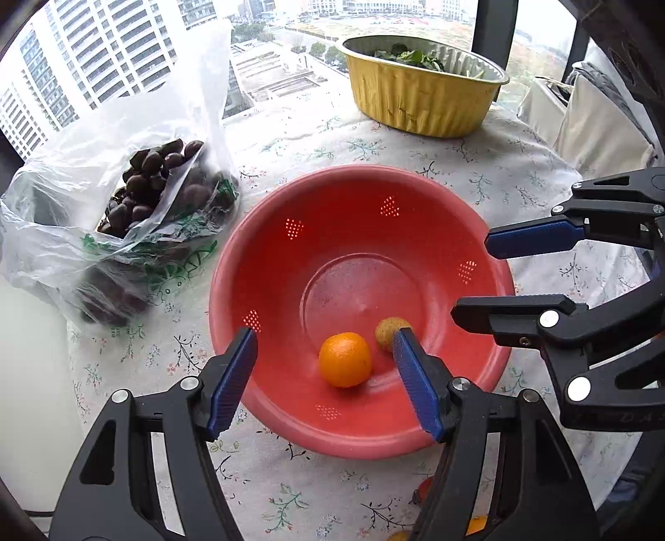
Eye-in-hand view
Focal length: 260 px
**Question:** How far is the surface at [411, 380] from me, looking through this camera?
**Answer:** Depth: 3.5 inches.

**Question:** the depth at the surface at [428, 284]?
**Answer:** 7.7 inches, roughly.

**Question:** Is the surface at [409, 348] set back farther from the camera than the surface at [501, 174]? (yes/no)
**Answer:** No.

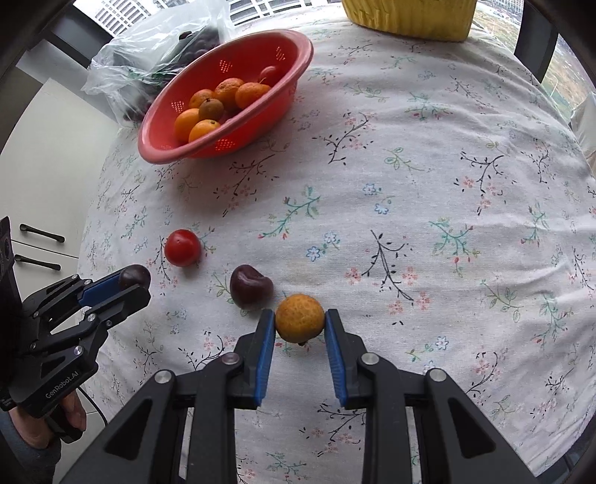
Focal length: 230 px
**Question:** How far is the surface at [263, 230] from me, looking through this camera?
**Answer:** Depth: 6.6 inches.

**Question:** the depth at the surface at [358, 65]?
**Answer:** 6.9 inches, roughly.

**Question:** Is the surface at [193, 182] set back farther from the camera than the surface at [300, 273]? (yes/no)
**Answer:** Yes.

